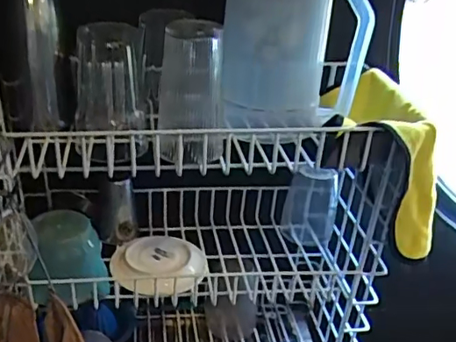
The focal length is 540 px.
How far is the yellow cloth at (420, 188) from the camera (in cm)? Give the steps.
Opposite edges: (361, 74), (431, 241)
Actual span ≈ 22.4 cm
Span in the image = √((431 − 361)² + (241 − 74)²) = 181 px
Depth = focal length × actual span ÷ span in the image = 540 × 22.4 ÷ 181 = 66.8 cm
